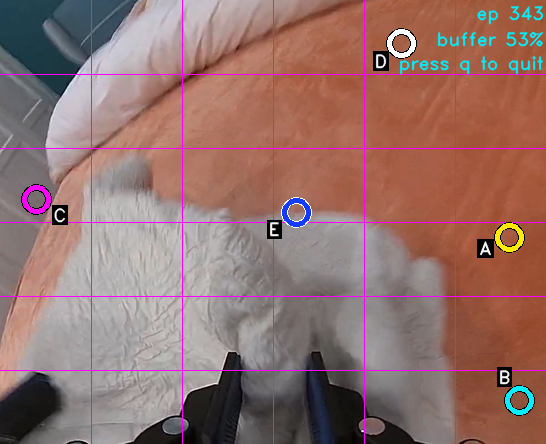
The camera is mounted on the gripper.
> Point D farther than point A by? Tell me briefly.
Close to 21.4 centimeters.
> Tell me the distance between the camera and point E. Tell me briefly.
Close to 30.7 centimeters.
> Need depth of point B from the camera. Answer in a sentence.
That's 12.6 centimeters.
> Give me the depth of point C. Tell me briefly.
About 151.4 centimeters from the camera.
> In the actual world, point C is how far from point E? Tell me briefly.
Around 177.6 centimeters.
